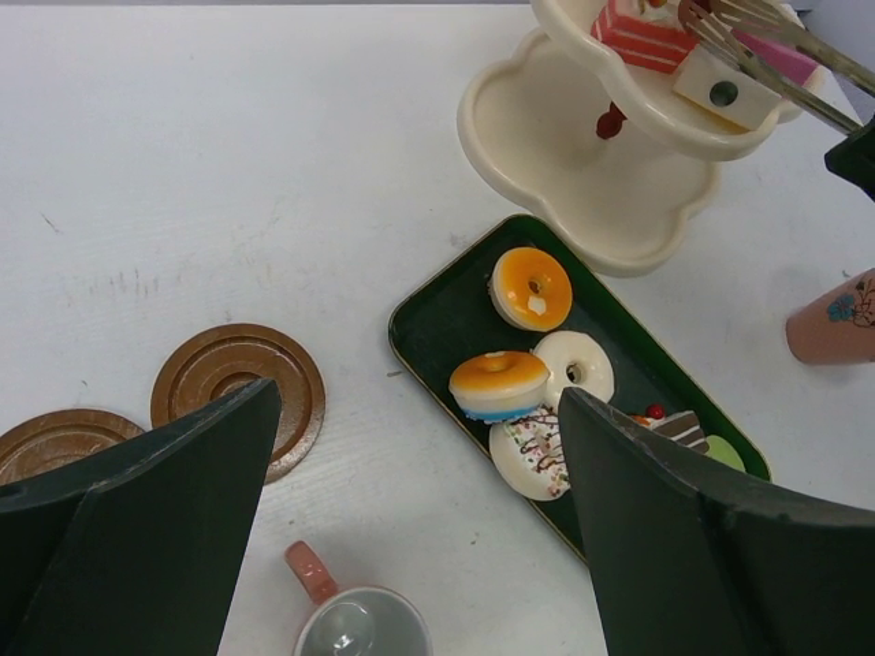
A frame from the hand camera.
Please compute the straight-line distance between the pink cake slice seen at (648, 44) and the cream donut seen at (496, 386). Answer in a sentence. Answer: In the real scene, the pink cake slice seen at (648, 44) and the cream donut seen at (496, 386) are separated by 257 mm, point to point.
Compared to 130 mm, is the cream donut seen at (496, 386) wider? Return a boolean. Answer: false
How far into the scene is the cream donut seen at (496, 386), counting from the camera? Answer in a sentence. Answer: The cream donut seen at (496, 386) appears at a camera distance of 353 mm.
